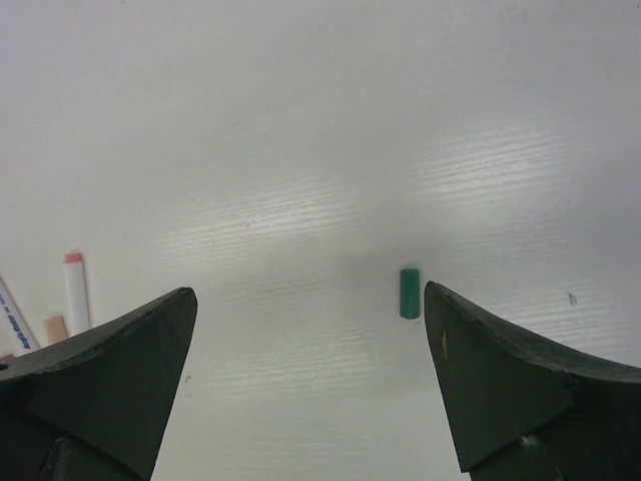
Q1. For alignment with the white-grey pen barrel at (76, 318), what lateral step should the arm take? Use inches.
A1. left: 7.5 inches

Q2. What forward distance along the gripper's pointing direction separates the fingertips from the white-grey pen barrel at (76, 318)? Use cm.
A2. 7.5 centimetres

